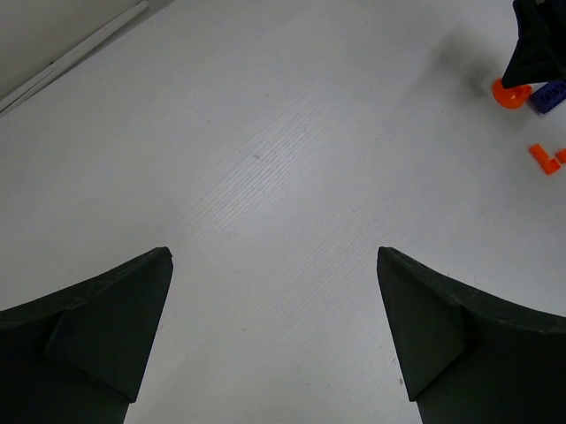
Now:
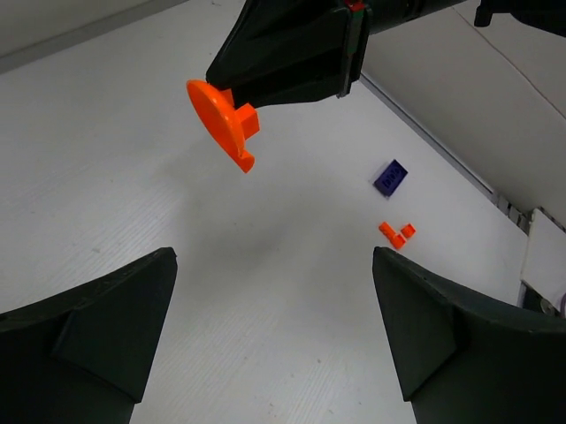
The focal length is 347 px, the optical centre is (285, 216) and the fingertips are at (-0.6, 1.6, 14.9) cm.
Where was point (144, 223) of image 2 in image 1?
[295, 134]
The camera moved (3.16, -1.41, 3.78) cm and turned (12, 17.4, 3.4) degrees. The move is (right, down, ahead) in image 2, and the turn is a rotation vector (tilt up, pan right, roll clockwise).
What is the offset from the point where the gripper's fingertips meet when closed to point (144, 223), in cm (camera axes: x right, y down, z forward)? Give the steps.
Match in image 1: (295, 134)
Lens distortion: small
Without the rotation = (295, 134) rotated by (-12, -17.4, -3.4) degrees = (185, 210)
Disparity in x = 185 - 144 = 41 px
Pixels from centre = 185 - 285 = -100 px
Depth = (focal length · move right - pixels from centre · move ahead) / disparity = (347 · 3.16 - (-100) · 3.78) / 41 = (1096.52 - (-378)) / 41 = 1474.52 / 41 = 36.0 cm
Right of the camera ≈ -14.8 cm
Down from the camera ≈ 0.6 cm
From the fingertips = (right, down, depth) - fingertips = (-14.8, 0.6, 36.0) - (-0.6, 1.6, 14.9) = (-14.2, -1.0, 21.1) cm
If I closed now, would that point be between the fingertips? no
